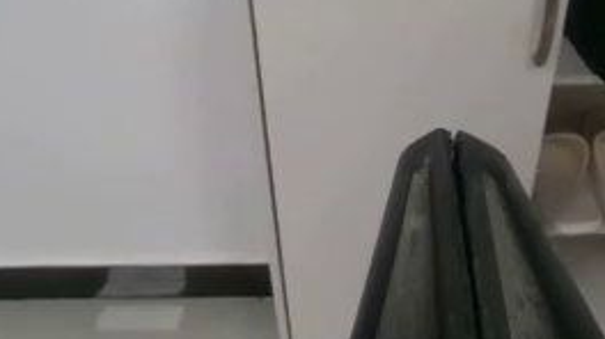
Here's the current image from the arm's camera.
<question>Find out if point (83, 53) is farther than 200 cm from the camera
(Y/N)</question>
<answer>N</answer>
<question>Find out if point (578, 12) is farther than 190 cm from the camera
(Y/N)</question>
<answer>N</answer>
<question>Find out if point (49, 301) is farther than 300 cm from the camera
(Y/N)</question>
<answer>N</answer>
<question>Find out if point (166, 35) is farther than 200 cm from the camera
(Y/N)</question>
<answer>N</answer>
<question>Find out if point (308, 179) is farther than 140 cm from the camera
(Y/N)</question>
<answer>N</answer>
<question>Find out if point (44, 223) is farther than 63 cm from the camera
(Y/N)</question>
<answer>Y</answer>
